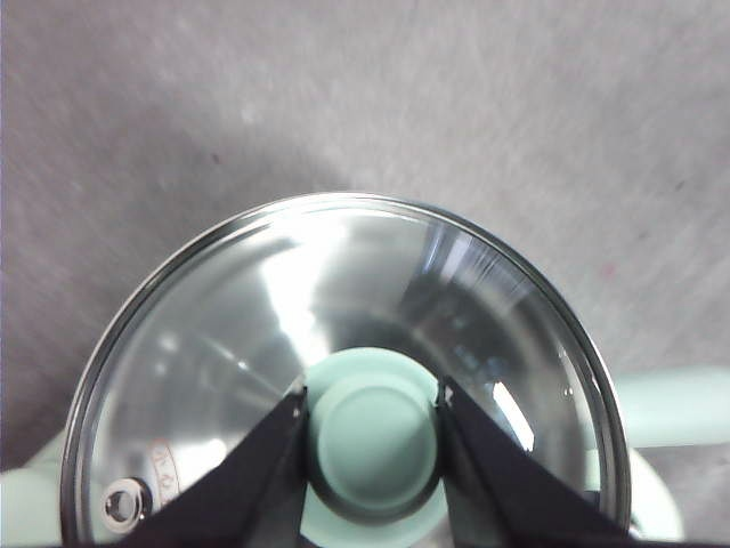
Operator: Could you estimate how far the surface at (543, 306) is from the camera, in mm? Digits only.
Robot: 174
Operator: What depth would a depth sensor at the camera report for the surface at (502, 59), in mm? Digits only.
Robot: 389
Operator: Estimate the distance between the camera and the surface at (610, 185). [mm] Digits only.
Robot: 368
